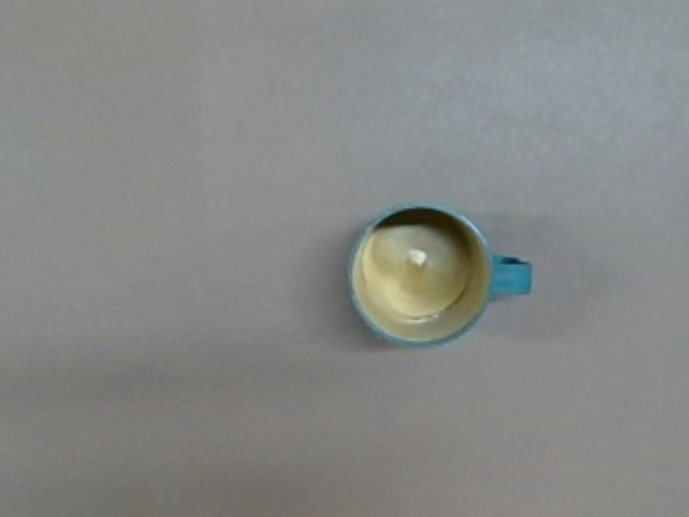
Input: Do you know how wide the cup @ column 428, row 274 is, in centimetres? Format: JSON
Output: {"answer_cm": 9.2}
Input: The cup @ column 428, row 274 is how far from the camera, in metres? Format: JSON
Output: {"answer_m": 0.591}
